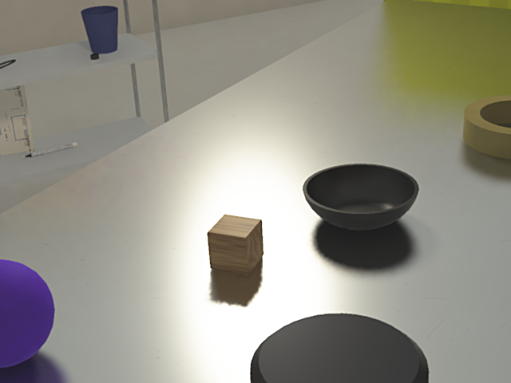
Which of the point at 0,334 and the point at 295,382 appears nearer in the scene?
the point at 295,382

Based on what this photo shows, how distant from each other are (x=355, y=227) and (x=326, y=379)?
12.89 inches

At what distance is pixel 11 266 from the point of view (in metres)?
0.536

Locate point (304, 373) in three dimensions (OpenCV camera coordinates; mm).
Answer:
(20, 74, 355)

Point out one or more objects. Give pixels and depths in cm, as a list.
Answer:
- bowl (360, 195): 73.1 cm

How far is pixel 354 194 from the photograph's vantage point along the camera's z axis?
0.732 meters

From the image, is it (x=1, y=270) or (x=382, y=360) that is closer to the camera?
(x=382, y=360)

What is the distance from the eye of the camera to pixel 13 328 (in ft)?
1.701

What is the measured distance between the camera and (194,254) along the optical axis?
66.9 cm

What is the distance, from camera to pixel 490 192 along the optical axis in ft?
2.416

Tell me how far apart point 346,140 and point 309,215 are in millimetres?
158

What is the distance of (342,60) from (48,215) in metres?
0.479

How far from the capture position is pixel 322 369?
357 mm

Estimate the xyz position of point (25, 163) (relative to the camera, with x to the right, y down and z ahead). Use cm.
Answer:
(-55.7, -6.7, 212.6)

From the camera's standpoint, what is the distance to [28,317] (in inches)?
20.61

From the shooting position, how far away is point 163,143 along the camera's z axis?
2.856ft

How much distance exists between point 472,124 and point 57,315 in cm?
42.4

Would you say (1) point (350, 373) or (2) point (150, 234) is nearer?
(1) point (350, 373)
